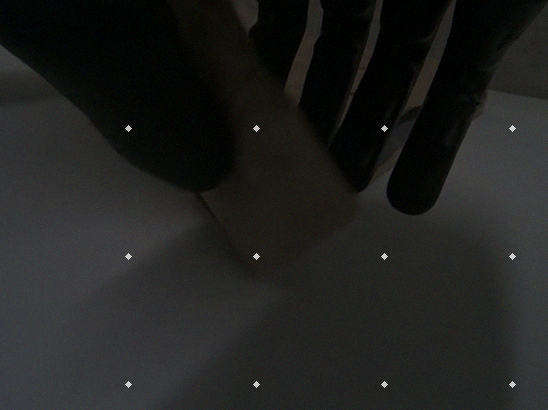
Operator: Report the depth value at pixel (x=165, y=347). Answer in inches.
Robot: 6.5
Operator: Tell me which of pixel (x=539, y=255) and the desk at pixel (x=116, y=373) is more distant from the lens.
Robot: pixel (x=539, y=255)
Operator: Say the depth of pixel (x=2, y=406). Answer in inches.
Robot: 5.6
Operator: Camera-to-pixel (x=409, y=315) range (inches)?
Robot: 7.2
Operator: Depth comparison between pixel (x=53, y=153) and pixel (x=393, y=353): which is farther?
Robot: pixel (x=53, y=153)
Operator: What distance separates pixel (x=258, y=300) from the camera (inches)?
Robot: 7.3
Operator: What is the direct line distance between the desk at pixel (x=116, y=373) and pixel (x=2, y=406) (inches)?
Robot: 1.4
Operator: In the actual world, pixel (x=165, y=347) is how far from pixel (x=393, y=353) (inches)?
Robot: 3.6
